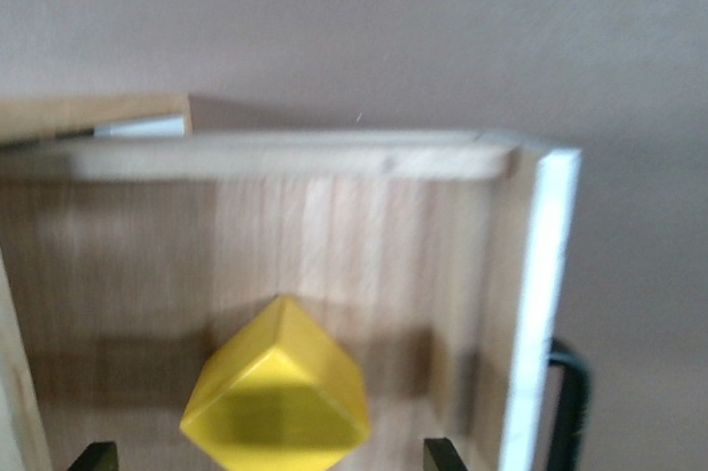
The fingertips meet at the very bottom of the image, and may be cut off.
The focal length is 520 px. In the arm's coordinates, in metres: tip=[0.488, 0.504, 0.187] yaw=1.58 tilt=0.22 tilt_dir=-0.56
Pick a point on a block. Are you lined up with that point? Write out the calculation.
Block: pixel (275, 398)
Where the gripper would land: (276, 431)
Error right in the image ≈ 0.000 m
Error up in the image ≈ 0.013 m
Image right, in the arm's axes = (cos(yaw), sin(yaw)) = (cos(1.58), sin(1.58)) = (-0.009, 1.000)
Image up, in the arm's axes = (-sin(yaw), cos(yaw)) = (-1.000, -0.009)
Move = error right · image right + error up · image up = 0.000 · (-0.009, 1.000) + 0.013 · (-1.000, -0.009) = (-0.013, 0.000) m
New position = tip + move = (0.488, 0.504) + (-0.013, 0.000) = (0.475, 0.504) m
Length of the move = √((-0.013)² + 0.000²) = 0.013 m
Lined up (within 0.02 m)? 0.013 < 0.02, so yes
